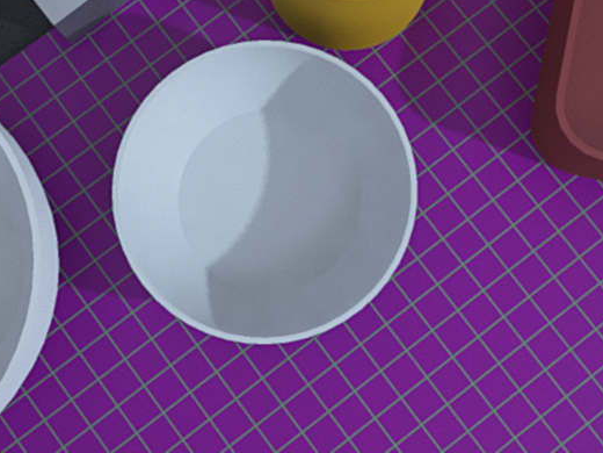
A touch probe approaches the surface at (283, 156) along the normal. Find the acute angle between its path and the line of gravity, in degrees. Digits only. 0
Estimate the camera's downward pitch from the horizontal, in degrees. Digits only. 85
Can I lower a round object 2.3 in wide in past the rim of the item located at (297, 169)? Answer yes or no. Yes.
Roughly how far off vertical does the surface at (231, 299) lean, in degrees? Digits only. 37
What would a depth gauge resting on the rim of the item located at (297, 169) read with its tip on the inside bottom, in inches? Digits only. 1.1
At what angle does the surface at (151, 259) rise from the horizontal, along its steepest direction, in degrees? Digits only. 69
